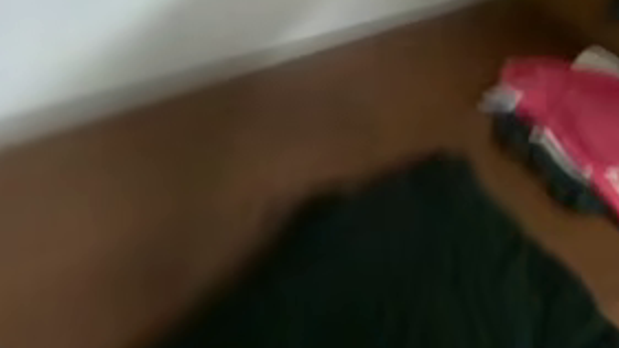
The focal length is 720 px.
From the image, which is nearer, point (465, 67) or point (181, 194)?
point (181, 194)

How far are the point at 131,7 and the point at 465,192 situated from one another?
35.2 centimetres

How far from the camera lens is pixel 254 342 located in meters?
0.524

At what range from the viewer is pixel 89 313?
0.515 metres

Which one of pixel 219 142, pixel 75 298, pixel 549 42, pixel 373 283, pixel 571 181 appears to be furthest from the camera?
pixel 549 42

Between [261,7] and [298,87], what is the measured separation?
95 millimetres

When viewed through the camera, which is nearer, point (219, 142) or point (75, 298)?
point (75, 298)

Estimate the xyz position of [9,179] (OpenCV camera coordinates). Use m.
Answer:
(-0.233, 0.004, 0.583)

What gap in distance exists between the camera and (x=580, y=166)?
0.740 meters

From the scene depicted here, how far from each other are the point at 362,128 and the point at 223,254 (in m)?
0.226

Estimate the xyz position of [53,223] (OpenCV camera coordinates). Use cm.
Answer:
(-19.2, 3.7, 56.2)

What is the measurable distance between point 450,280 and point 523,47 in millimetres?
459

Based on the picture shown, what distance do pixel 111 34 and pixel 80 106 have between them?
7.6 cm

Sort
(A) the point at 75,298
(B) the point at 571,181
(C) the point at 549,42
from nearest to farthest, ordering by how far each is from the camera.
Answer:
(A) the point at 75,298
(B) the point at 571,181
(C) the point at 549,42

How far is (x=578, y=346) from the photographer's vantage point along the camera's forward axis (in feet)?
1.923

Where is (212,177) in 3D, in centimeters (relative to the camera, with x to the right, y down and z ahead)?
(-8.3, 0.2, 63.4)

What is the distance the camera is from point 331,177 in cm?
66.9

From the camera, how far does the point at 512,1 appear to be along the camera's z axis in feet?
3.406

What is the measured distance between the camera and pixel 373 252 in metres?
0.612

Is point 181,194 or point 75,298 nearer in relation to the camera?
point 75,298

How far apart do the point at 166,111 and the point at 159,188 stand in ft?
0.329

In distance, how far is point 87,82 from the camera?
0.629 m

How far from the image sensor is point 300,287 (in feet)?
1.862
